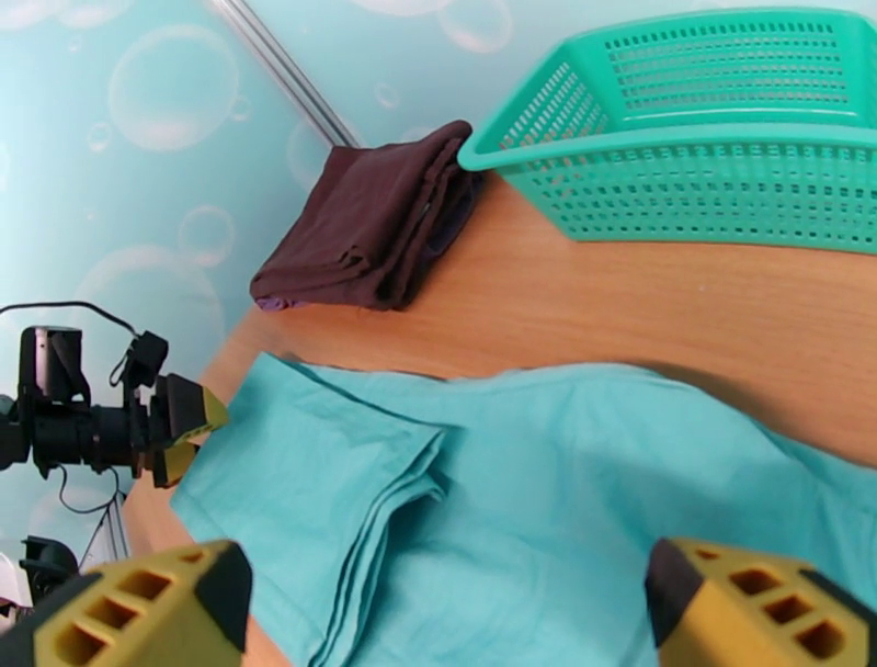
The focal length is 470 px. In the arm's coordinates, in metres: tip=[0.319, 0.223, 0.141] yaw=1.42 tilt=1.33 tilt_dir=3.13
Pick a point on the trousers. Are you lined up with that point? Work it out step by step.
Trousers: pixel (570, 484)
Where the gripper would land if lowered straight down: (592, 636)
Error right in the picture ≈ 0.001 m
Error up in the picture ≈ 0.077 m
Picture right, in the arm's axes = (cos(yaw), sin(yaw)) = (cos(1.42), sin(1.42)) = (0.150, 0.989)
Picture up, in the arm's axes = (-sin(yaw), cos(yaw)) = (-0.989, 0.150)
Move = error right × picture right + error up × picture up = 0.001 × (0.150, 0.989) + 0.077 × (-0.989, 0.150) = (-0.076, 0.013) m
Target = tip + move = (0.319, 0.223) + (-0.076, 0.013) = (0.243, 0.236) m
Distance to move = √((-0.076)² + 0.013²) = 0.077 m
Lined up (within 0.02 m)? 0.077 ≥ 0.02, so no
